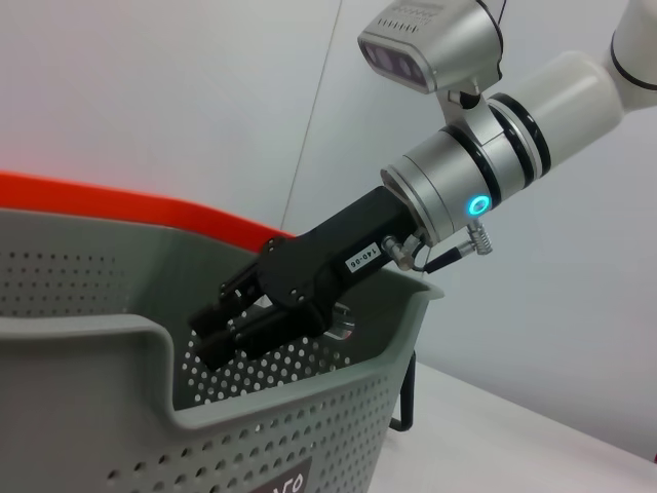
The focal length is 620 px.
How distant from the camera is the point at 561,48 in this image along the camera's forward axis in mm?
905

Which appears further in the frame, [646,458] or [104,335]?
[646,458]

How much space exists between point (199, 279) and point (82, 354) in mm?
360

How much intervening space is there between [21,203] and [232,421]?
0.266 m

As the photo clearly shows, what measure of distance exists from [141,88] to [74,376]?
358 mm

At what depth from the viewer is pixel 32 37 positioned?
0.404 meters

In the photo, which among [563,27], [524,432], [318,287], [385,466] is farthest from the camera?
[563,27]

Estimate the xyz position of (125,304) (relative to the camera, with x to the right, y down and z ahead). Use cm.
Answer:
(-15.8, 4.3, 50.6)

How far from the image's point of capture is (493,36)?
0.323 meters

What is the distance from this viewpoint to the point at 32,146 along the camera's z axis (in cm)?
42.5

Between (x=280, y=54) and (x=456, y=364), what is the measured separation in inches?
23.11

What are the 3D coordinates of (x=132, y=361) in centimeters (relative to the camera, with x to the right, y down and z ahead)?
(-5.4, 3.1, 18.0)

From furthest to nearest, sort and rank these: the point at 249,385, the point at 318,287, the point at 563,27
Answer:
the point at 563,27, the point at 249,385, the point at 318,287

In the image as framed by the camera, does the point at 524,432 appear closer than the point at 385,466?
No

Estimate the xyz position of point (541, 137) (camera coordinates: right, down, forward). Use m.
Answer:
(0.129, -0.067, 0.371)

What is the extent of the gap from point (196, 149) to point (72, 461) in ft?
1.297

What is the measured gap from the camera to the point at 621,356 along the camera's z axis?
2.862 ft

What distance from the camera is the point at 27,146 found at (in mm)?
423

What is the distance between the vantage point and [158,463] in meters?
0.211

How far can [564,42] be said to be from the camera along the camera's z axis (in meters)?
0.904

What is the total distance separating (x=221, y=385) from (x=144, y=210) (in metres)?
0.156

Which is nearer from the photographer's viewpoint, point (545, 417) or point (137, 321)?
point (137, 321)

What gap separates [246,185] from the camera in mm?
611
